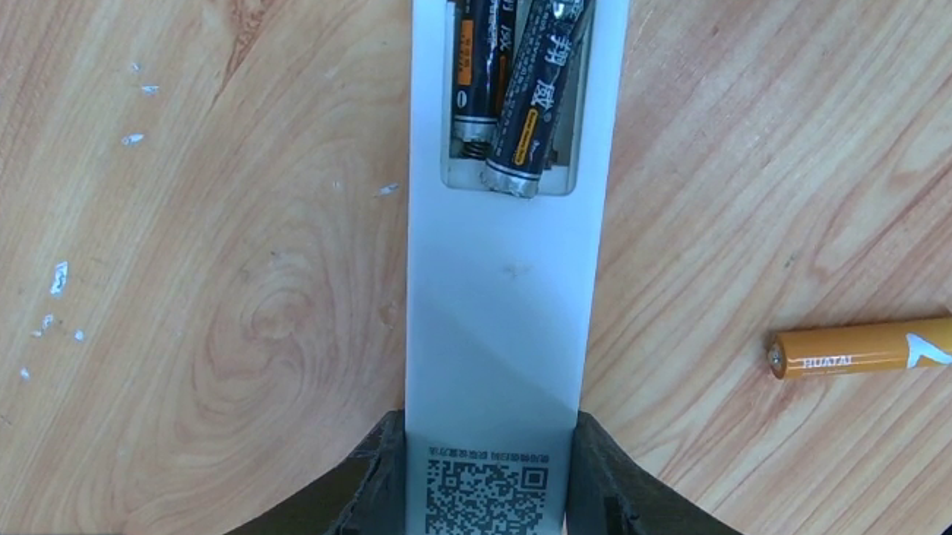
Splitting the picture with one vertical line so the orange battery seen at <929, 342> and the dark battery seen at <554, 28> land on different sides, which side gets the orange battery seen at <929, 342>: right or left? right
If a finger tracing straight across the picture must touch the dark battery seen at <554, 28> before the orange battery seen at <929, 342>, does it start from the right or left? left
